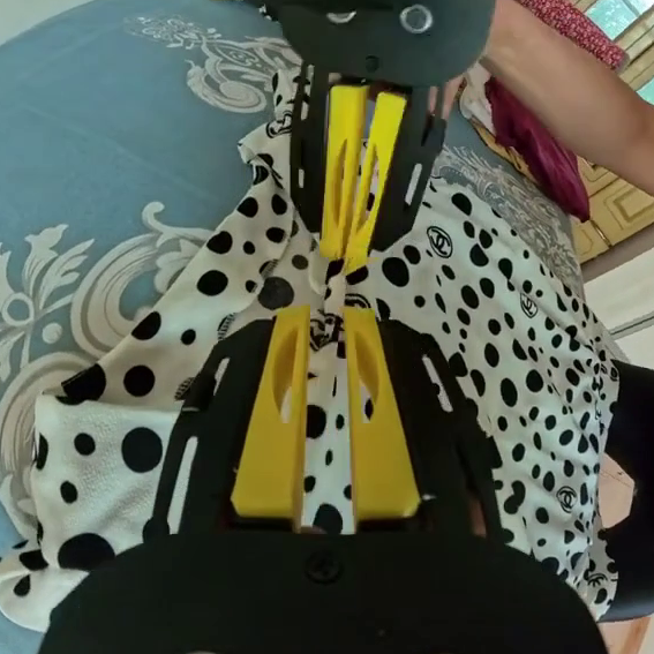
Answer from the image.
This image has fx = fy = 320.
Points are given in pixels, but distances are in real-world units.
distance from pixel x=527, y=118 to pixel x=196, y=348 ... 92 centimeters
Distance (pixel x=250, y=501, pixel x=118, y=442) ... 18 centimeters
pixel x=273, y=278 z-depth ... 29 centimeters
